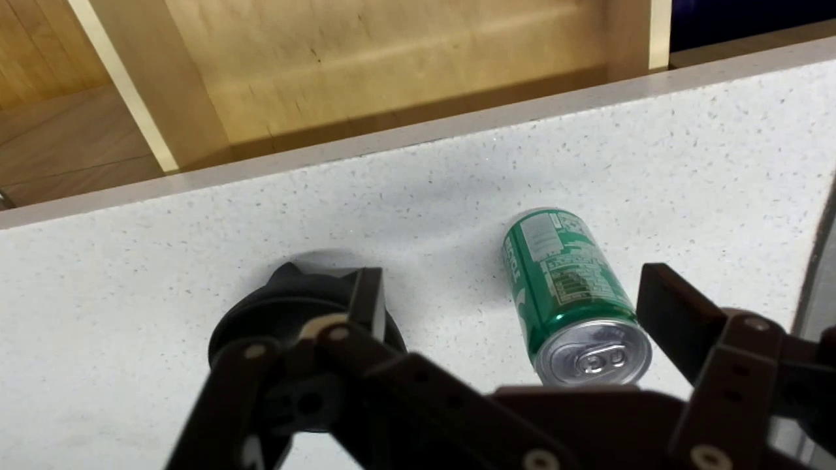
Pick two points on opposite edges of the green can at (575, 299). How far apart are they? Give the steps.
Real span ≈ 5.3 cm
Edges: (521, 326), (618, 280)
Span in the image = √((618 − 521)² + (326 − 280)²) = 107 px
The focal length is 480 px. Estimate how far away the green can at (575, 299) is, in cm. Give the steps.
Depth = focal length × real span / span in the image = 480 × 5.3 / 107 = 23.8 cm
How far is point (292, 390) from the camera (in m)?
0.10
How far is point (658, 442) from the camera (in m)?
0.08
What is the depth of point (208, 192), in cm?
29.7
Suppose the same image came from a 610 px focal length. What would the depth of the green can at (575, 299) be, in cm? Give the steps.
Depth = focal length × real span / span in the image = 610 × 5.3 / 107 = 30.2 cm
